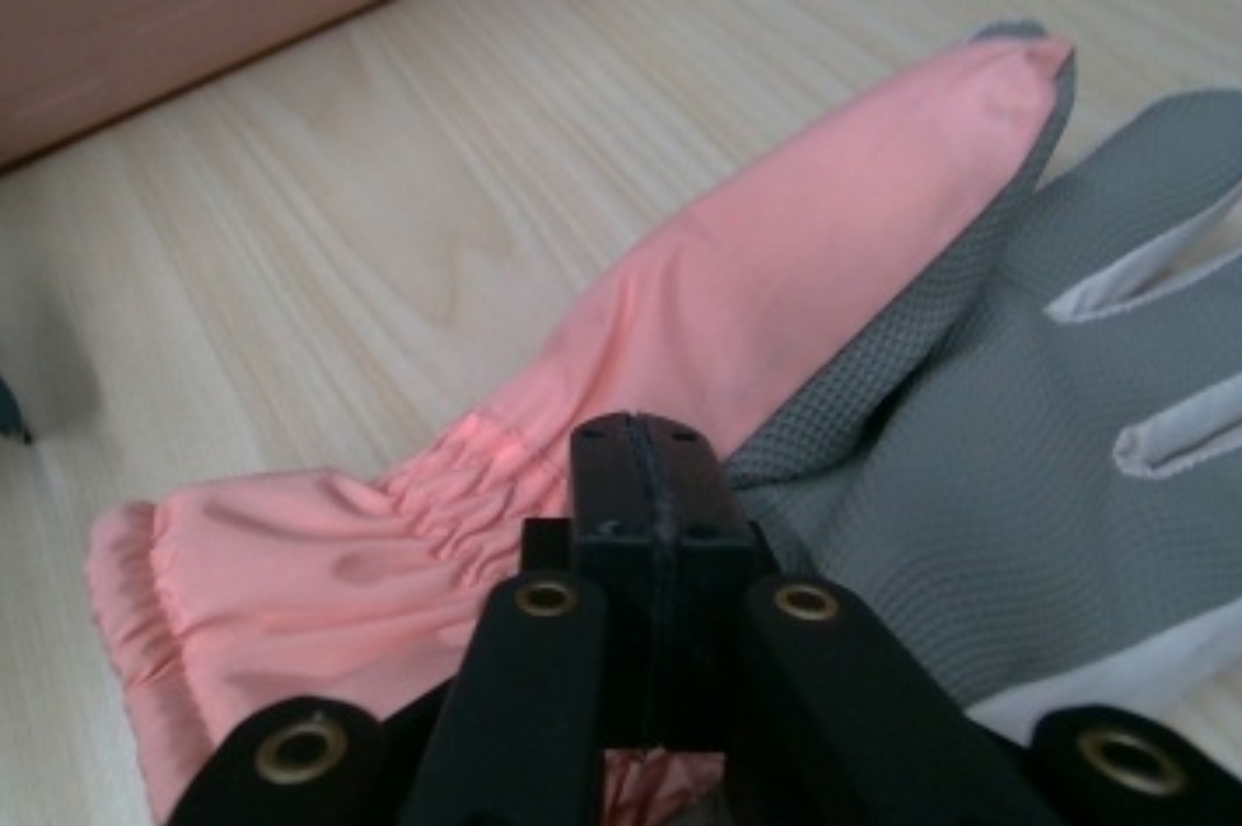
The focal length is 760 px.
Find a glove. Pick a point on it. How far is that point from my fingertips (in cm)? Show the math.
Where the fingertips would meet: pixel (615, 463), depth: about 11.2 cm
Glove: pixel (285, 586), depth: about 9.6 cm
Ahead = object depth - fingertip depth = 9.6 - 11.2 = -1.6 cm
Right of the fingertips: about -4.3 cm
Down from the fingertips: about 1.5 cm
Straight-line distance = sqrt(ahead^2 + right^2 + down^2) = sqrt((-1.6)^2 + (-4.3)^2 + 1.5^2) = 4.8 cm
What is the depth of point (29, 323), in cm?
18.6
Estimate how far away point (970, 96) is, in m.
0.115
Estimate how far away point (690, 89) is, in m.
0.198
